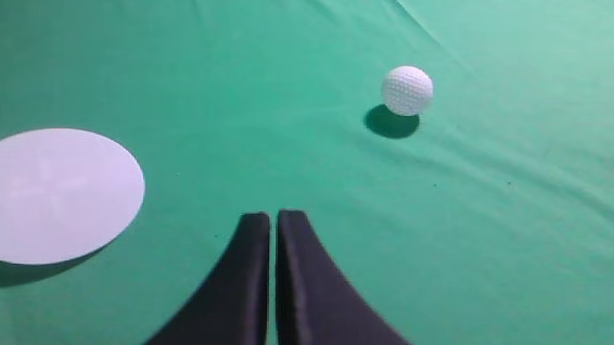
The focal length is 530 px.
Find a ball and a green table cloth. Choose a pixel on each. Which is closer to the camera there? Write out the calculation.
Ball: pixel (408, 86), depth ≈ 38.8 cm
Green table cloth: pixel (234, 65), depth ≈ 46.1 cm
Depths: 38.8 < 46.1
Answer: ball
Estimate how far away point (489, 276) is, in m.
0.302
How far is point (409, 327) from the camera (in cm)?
27.6
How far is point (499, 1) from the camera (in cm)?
55.7
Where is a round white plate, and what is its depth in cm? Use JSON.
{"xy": [46, 195], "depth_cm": 33.0}
